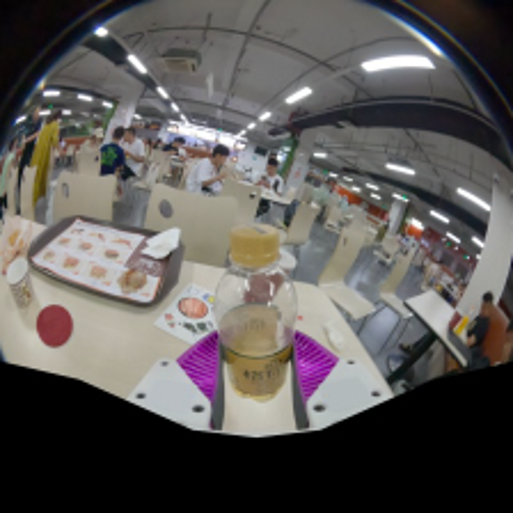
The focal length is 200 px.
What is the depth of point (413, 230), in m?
6.160
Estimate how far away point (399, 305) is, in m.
1.484
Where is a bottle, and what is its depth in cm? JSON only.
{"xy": [255, 308], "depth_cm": 9.3}
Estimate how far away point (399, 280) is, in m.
1.615
